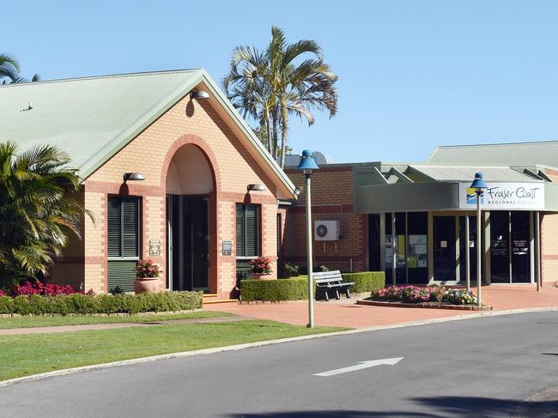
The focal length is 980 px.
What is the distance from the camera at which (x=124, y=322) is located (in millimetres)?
22906

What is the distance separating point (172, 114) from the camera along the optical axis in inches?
1129

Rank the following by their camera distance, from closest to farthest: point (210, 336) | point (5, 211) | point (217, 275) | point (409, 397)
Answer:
point (409, 397) → point (210, 336) → point (5, 211) → point (217, 275)

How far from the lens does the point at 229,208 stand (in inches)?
1205

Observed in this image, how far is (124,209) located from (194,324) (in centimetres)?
606

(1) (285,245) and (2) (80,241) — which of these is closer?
(2) (80,241)

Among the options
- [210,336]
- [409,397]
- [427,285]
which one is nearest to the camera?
[409,397]

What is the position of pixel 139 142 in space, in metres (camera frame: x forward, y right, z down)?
(27.52, -3.90, -1.85)

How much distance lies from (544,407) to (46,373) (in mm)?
6802

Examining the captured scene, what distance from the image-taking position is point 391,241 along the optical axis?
1465 inches

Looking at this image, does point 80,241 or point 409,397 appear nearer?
point 409,397

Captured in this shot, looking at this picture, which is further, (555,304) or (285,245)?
(285,245)

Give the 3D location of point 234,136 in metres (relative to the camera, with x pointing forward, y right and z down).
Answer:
(31.09, -1.40, -2.28)

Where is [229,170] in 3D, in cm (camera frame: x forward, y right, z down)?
(3075, -154, -121)

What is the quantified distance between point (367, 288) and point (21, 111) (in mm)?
13086

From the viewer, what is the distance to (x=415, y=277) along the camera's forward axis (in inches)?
1471

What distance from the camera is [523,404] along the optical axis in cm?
1188

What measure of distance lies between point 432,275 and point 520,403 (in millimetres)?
25617

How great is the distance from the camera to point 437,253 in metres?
37.6

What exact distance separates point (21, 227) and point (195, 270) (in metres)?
7.95

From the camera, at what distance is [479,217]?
91.2ft

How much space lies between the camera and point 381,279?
1380 inches

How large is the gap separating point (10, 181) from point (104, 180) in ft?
9.83
